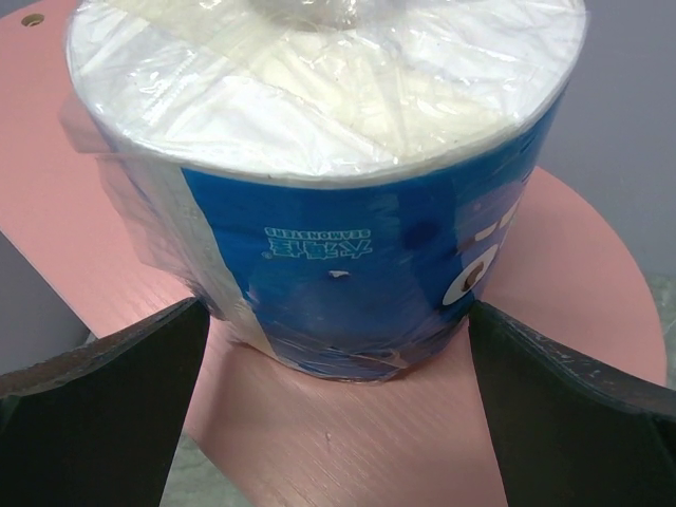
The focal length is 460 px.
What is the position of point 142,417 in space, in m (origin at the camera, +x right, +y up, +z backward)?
(-0.045, -0.038, -0.106)

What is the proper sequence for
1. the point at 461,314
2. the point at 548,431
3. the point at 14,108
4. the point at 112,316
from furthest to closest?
the point at 14,108 → the point at 112,316 → the point at 461,314 → the point at 548,431

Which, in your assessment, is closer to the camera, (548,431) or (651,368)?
(548,431)

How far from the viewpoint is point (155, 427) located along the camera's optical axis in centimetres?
11.3

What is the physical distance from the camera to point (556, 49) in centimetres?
7.6

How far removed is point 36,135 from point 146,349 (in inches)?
6.87

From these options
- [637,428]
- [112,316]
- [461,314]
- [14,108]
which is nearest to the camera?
[637,428]

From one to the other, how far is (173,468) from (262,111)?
50.2cm

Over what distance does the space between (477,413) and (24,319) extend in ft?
1.717

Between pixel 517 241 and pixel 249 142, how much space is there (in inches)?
5.57

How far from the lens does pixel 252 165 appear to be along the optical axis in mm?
67

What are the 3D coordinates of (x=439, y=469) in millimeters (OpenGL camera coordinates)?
(32, -68, -141)

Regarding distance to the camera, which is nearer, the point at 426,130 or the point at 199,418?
the point at 426,130

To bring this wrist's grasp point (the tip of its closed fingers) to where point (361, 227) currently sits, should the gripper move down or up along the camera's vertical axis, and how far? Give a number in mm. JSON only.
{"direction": "up", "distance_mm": 23}

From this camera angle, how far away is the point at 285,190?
0.221ft

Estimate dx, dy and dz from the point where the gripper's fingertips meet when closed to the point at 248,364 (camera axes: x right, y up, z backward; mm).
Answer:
(-31, -21, -12)

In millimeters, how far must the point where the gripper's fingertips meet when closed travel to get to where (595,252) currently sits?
108

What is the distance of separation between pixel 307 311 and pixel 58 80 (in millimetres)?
228

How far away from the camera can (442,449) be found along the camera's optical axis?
0.144m

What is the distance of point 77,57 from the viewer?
82mm

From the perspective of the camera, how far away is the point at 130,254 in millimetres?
186

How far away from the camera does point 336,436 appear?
5.82 inches

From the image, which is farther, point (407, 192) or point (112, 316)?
point (112, 316)

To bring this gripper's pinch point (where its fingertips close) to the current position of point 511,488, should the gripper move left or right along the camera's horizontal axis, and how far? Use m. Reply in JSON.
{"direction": "right", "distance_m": 0.042}

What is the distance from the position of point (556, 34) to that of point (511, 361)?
0.071m

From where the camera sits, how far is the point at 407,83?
0.242 ft

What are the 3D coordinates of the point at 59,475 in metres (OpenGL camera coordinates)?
(-0.047, -0.037, -0.077)
